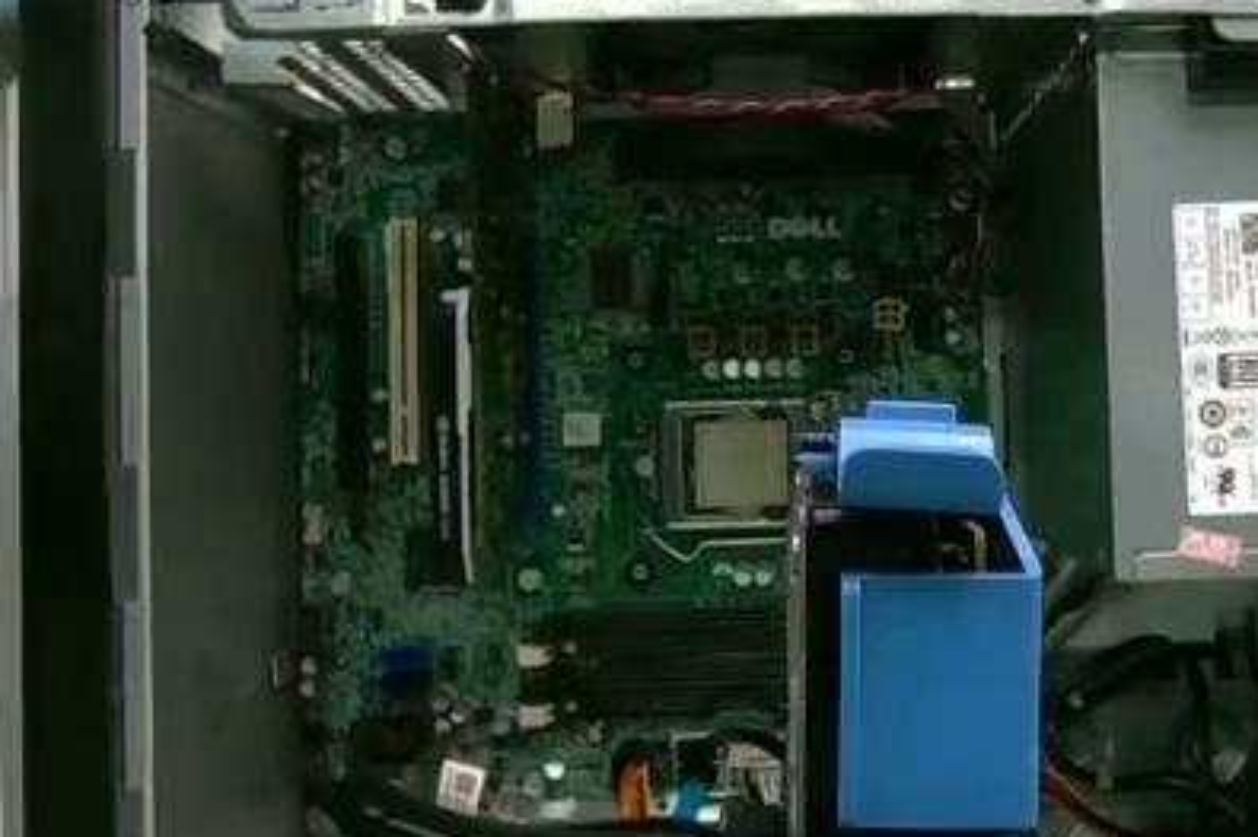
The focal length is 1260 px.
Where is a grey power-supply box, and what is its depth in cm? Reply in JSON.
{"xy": [1230, 345], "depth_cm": 31.2}
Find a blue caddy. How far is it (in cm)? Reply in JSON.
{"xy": [931, 663], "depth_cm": 12.4}
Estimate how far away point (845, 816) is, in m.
0.124
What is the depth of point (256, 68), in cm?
34.3
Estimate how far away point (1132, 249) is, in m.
0.313
